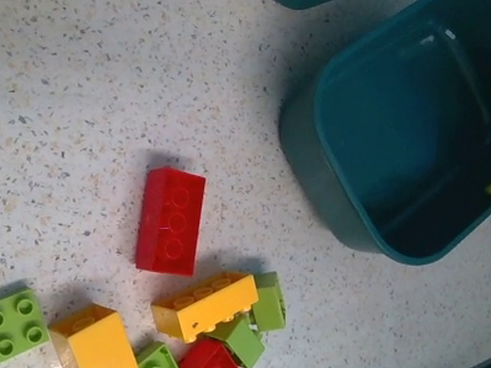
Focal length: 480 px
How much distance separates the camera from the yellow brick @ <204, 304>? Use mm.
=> 297 millimetres
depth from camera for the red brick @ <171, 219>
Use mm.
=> 294 millimetres
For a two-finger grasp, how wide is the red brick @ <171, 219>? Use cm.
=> 3.7 centimetres
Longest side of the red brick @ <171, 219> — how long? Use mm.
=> 64 millimetres
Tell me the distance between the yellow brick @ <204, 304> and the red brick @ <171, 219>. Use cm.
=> 5.6 centimetres
